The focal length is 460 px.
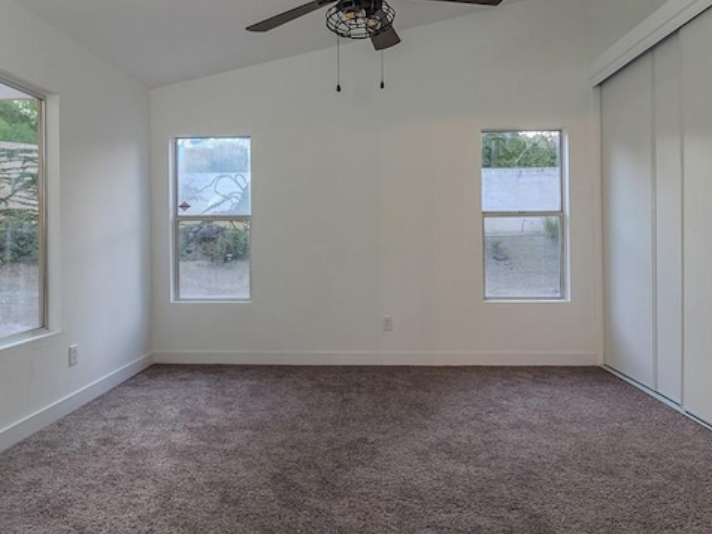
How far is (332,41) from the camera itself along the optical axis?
151 inches

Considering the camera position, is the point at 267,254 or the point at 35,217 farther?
the point at 267,254

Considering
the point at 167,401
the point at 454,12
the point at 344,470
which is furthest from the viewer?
the point at 454,12

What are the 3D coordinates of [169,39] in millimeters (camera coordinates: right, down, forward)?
(-1380, -1685, 3285)

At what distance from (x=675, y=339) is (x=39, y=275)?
164 inches

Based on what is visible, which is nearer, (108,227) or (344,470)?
(344,470)

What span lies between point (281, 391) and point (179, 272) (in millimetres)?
1604

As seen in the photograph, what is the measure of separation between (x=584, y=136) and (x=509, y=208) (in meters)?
0.87

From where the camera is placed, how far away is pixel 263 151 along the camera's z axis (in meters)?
4.08

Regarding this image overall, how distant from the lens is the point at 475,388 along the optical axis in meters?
3.49

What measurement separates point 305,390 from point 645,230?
9.03ft

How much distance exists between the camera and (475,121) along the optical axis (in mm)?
3995

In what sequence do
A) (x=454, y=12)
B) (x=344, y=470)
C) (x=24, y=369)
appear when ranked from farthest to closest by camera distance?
(x=454, y=12)
(x=24, y=369)
(x=344, y=470)

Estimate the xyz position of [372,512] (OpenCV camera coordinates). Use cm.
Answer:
(7, 100, 193)

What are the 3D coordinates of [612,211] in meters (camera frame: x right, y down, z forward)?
(2.11, -0.47, 3.80)

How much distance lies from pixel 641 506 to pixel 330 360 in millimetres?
2592

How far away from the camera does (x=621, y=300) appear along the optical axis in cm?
372

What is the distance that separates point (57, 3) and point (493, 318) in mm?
3874

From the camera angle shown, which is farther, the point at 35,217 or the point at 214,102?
the point at 214,102

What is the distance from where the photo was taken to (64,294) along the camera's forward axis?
9.92ft

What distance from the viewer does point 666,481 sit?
86.2 inches

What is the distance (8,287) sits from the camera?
8.95 feet

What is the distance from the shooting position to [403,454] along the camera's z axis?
2.45 metres
